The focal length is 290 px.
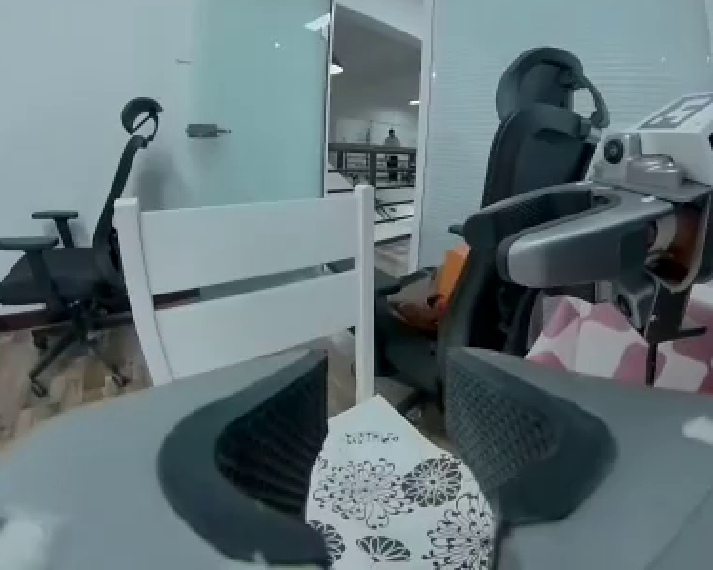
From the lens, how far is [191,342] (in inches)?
14.61

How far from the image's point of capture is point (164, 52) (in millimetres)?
1019

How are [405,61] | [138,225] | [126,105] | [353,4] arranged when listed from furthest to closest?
[405,61]
[353,4]
[126,105]
[138,225]

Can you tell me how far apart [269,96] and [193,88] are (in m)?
0.445

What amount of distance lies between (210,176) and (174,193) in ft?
0.733

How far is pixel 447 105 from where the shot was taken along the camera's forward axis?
3.238 ft

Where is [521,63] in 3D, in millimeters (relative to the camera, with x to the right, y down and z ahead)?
(289, -372, 350)

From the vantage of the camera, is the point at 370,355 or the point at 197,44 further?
the point at 197,44

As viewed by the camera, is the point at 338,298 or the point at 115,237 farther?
the point at 115,237

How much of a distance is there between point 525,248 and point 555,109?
40.1 centimetres

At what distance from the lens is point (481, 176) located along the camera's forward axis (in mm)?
980

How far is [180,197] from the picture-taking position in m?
1.417

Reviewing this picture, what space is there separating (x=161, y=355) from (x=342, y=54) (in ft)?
8.654

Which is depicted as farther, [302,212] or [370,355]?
[370,355]

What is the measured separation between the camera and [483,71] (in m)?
0.814

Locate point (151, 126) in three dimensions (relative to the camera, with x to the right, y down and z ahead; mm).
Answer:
(-976, -675, 1045)

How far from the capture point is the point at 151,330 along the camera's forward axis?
329 millimetres

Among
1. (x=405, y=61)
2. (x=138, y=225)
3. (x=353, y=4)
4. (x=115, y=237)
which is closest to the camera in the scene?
(x=138, y=225)

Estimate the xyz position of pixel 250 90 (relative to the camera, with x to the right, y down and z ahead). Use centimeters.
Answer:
(-63.9, -108.4, 135.1)

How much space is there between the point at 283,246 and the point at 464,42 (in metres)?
1.118

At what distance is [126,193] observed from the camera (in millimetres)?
1251

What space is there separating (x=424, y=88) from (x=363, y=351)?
1.124 metres

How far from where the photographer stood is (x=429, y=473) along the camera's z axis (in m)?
0.442
